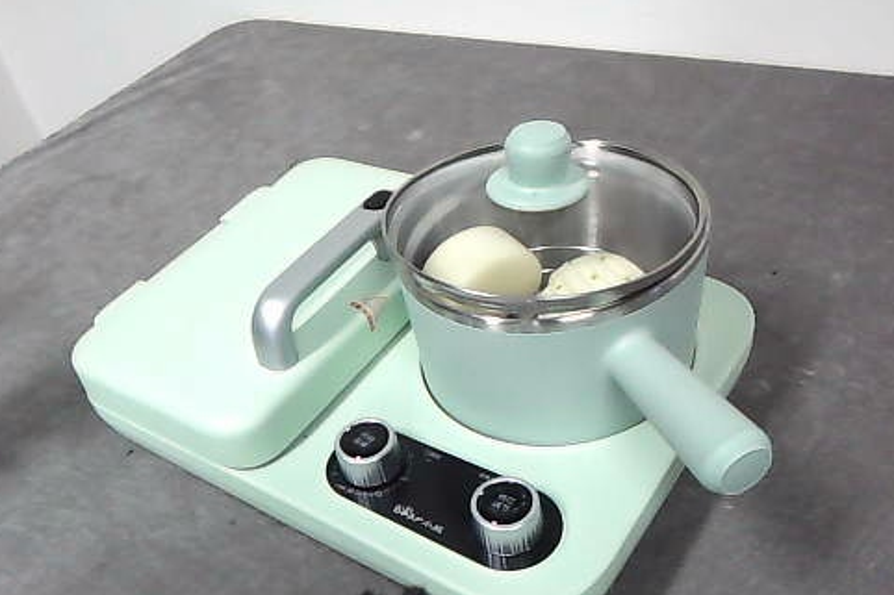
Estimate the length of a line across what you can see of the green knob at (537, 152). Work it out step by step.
True size: about 4.3 cm
Edge pixels: (537, 121), (537, 210)
Apparent size = 210 - 121 = 89 px
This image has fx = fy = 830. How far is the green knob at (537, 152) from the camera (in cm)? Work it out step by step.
Distance = focal length * true size / apparent size = 830 * 4.3 / 89 = 40.1 cm
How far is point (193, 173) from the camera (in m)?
0.845
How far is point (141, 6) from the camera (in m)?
1.242
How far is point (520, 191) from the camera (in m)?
0.400
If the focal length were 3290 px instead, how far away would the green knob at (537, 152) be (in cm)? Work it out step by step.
Distance = focal length * true size / apparent size = 3290 * 4.3 / 89 = 159.0 cm
